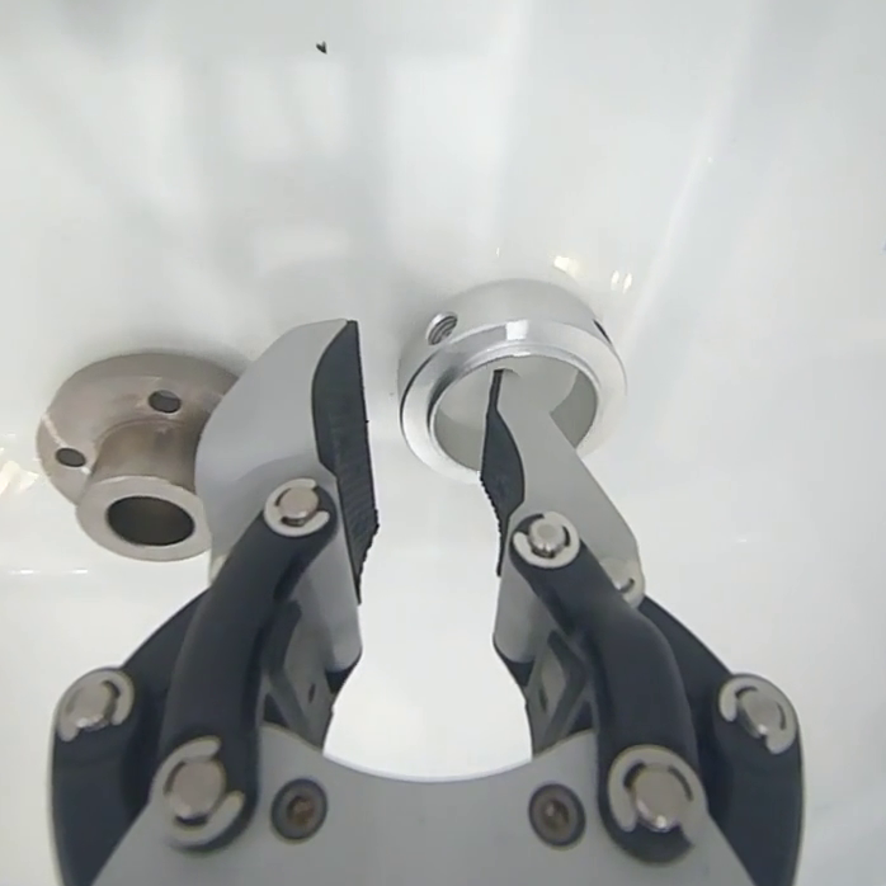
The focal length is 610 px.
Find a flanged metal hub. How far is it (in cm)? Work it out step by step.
Location: (117, 442)
Edges: (113, 551), (144, 353)
Size in pixels = sqrt((144 - 113)**2 + (551 - 353)**2) = 200 px
True size ~ 4.5 cm
Depth = focal length * true size / size in pixels = 610 * 4.5 / 200 = 13.7 cm
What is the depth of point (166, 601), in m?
0.19
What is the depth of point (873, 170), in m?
0.12
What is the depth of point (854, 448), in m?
0.17
